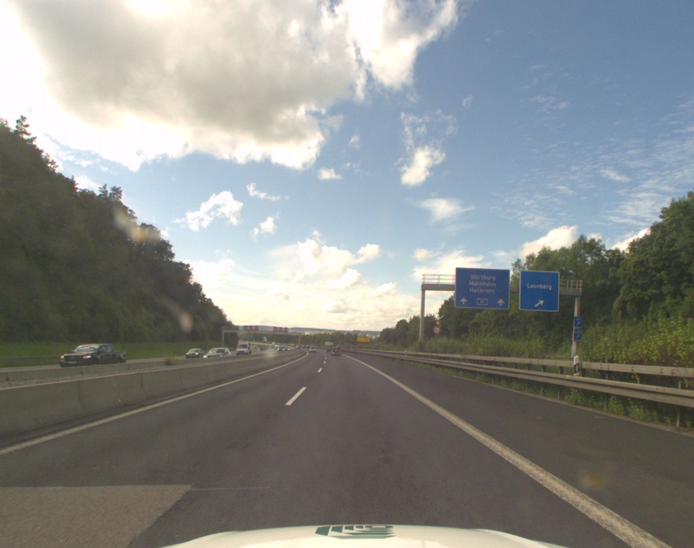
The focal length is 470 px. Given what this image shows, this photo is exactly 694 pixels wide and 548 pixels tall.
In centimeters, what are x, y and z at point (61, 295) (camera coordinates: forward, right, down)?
(7459, -4460, 363)

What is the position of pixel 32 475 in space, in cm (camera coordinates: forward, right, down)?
(557, -388, 246)

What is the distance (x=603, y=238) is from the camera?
57020mm

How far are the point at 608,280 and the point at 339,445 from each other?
184 feet

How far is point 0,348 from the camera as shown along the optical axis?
52.0 m

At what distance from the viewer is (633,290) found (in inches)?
1640

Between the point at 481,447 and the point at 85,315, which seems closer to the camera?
the point at 481,447

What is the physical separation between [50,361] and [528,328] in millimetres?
58345

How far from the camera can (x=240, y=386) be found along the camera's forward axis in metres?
18.7

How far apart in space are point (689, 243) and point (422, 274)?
72.7 ft

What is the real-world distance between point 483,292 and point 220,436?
4282 centimetres

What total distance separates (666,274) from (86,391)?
42289 millimetres

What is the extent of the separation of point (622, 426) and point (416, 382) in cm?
1173

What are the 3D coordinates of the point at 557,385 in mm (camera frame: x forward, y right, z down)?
(15186, 6968, 3641)

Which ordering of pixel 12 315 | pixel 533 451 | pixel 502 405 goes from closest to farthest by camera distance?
pixel 533 451 < pixel 502 405 < pixel 12 315

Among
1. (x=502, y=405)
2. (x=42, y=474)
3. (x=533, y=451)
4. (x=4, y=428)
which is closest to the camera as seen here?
(x=42, y=474)

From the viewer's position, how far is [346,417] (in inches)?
392

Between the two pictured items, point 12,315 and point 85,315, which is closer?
point 12,315

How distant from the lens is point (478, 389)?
54.6 feet

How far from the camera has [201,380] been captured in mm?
19928

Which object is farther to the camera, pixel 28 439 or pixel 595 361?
pixel 595 361

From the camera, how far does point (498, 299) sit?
4755 centimetres

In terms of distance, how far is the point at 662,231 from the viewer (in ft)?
127
